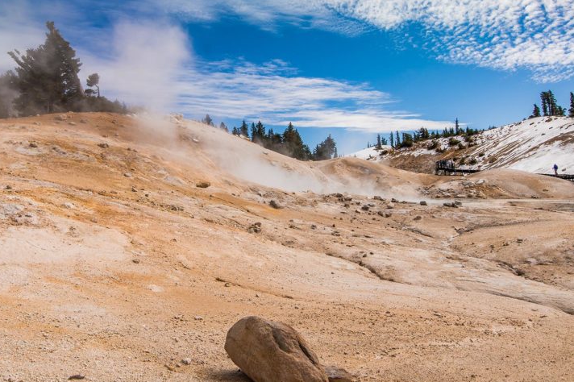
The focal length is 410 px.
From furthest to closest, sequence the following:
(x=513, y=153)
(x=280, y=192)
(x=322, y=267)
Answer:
1. (x=513, y=153)
2. (x=280, y=192)
3. (x=322, y=267)

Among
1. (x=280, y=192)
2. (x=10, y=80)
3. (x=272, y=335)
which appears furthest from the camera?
(x=10, y=80)

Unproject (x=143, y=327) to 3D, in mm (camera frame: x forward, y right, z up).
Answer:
(7726, -2844, -2700)

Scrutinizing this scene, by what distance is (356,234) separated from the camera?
1998cm

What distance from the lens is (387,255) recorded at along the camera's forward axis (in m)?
16.6

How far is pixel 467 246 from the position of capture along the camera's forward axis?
1977 centimetres

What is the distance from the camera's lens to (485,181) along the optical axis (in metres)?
44.4

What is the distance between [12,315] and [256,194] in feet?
65.3

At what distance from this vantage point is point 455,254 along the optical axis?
17857mm

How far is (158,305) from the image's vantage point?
9077 mm

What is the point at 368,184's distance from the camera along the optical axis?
45182mm

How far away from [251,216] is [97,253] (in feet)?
31.3

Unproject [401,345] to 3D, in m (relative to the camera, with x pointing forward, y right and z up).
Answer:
(8.13, 2.22, -3.03)

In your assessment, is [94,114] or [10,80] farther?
[10,80]

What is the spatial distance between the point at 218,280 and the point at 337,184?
32.5 m

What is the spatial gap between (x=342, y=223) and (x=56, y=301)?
16.8 metres

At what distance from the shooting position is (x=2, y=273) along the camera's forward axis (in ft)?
28.6

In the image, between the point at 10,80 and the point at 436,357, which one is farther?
the point at 10,80

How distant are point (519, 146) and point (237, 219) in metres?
81.1

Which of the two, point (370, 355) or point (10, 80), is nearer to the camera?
point (370, 355)

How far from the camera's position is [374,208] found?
30.2 meters

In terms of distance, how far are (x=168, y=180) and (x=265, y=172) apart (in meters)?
13.7

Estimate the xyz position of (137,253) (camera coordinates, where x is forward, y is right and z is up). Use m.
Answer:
(11.83, -4.50, -1.88)
